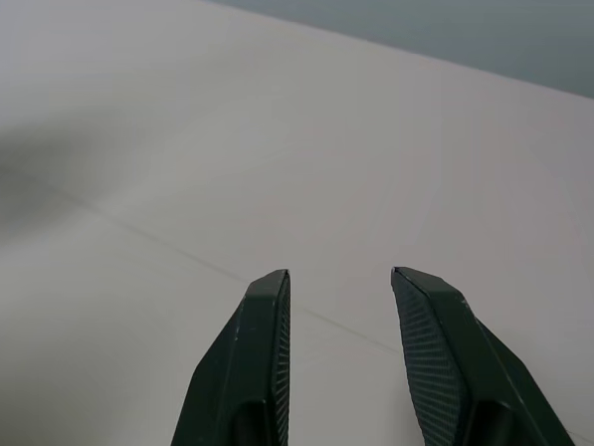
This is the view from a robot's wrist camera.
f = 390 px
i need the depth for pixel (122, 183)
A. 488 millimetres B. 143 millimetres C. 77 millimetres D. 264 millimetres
D.
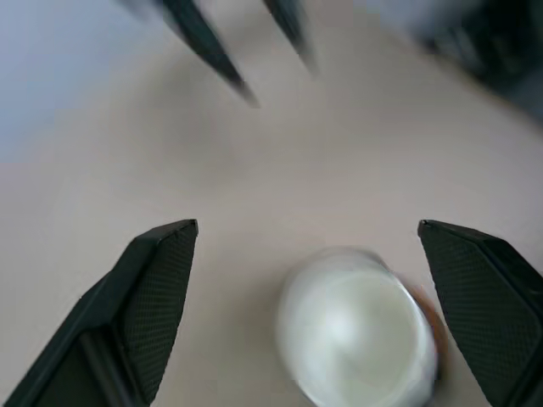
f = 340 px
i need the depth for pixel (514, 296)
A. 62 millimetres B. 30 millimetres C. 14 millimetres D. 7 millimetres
A.
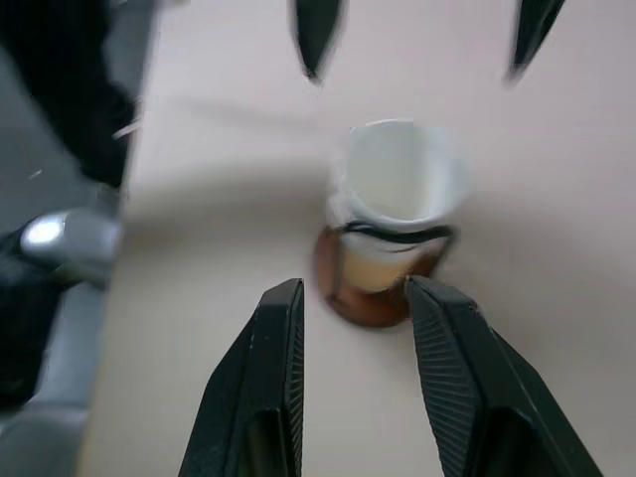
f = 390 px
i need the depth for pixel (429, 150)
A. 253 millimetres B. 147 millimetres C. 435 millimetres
A.
